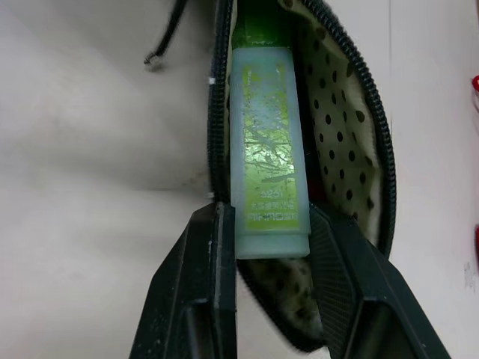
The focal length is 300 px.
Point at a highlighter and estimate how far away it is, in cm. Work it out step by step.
Location: (269, 157)
Edge pixels: (229, 131), (300, 127)
Size in the image = sqrt((300 - 229)^2 + (131 - 127)^2) = 71 px
True size ≈ 2.3 cm
Depth = focal length * true size / size in the image = 300 * 2.3 / 71 = 9.7 cm
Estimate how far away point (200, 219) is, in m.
0.079
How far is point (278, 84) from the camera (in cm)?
9.9
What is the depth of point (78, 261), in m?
0.135
